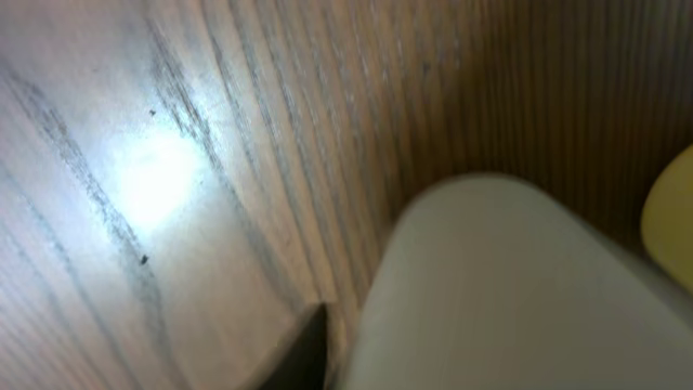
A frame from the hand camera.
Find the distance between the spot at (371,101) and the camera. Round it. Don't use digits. Eleven centimetres
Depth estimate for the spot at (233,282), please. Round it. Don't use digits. Thirteen centimetres
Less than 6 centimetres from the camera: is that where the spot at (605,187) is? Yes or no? No
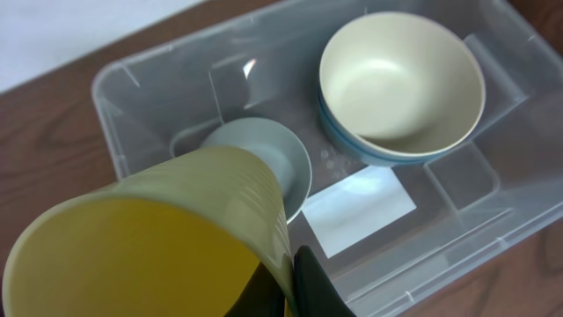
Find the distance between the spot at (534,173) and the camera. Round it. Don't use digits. Thirty-five centimetres
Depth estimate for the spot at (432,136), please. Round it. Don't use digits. Thirty-one centimetres
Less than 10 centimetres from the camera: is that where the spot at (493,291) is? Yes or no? No
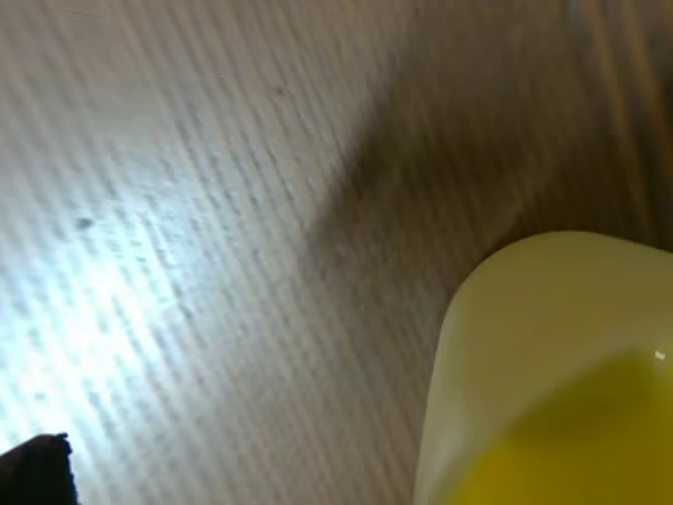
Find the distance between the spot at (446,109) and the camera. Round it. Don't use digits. Fourteen centimetres
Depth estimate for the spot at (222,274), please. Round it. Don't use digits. Sixteen centimetres
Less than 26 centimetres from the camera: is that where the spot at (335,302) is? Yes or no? Yes
